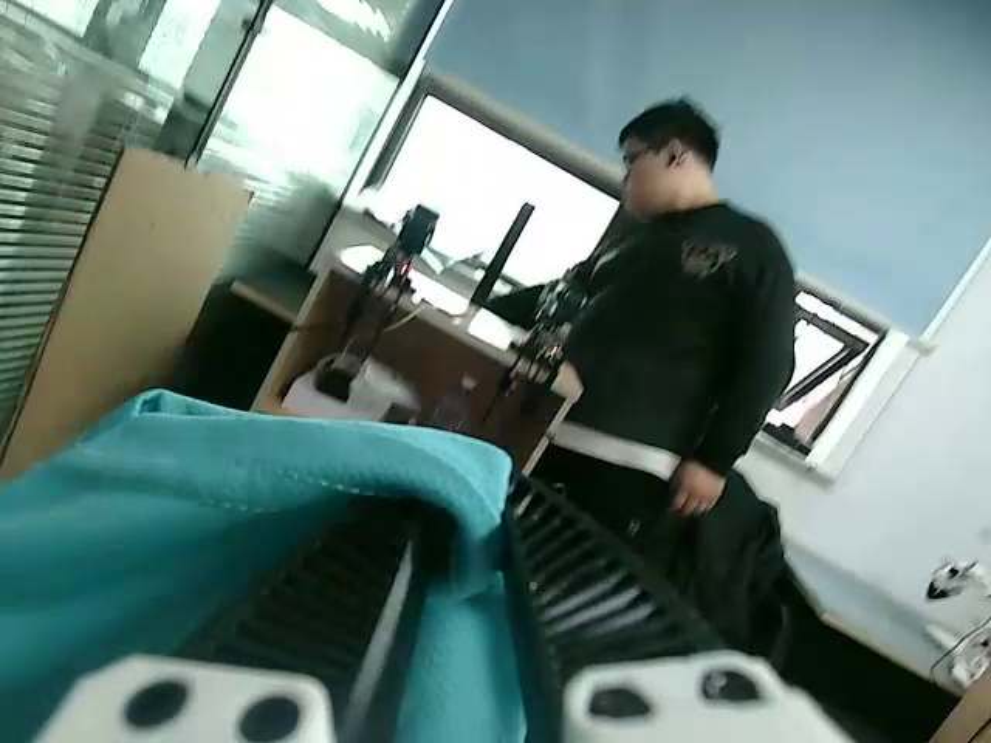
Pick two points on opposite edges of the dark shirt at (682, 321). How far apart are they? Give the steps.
Actual size ~ 51.4 cm
Edges: (642, 442), (723, 203)
Size in the image = sqrt((723 - 642)**2 + (442 - 203)**2) = 252 px
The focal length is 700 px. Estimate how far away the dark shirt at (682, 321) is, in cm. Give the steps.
Depth = focal length * actual size / size in the image = 700 * 51.4 / 252 = 142.8 cm
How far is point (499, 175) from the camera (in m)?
2.543
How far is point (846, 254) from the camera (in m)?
2.408
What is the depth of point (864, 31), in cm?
226.1
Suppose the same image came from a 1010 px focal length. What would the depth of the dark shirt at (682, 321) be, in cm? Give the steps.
Depth = focal length * actual size / size in the image = 1010 * 51.4 / 252 = 206.0 cm
